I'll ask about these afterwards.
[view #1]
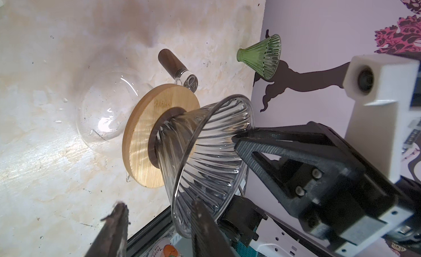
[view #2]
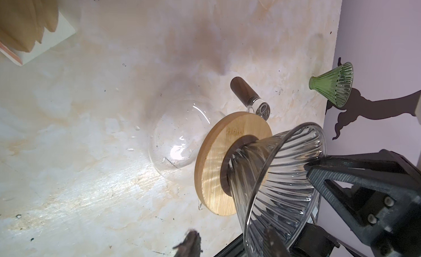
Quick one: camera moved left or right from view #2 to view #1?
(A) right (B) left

A

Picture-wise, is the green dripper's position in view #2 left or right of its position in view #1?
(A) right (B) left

A

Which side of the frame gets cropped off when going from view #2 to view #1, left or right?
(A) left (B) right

A

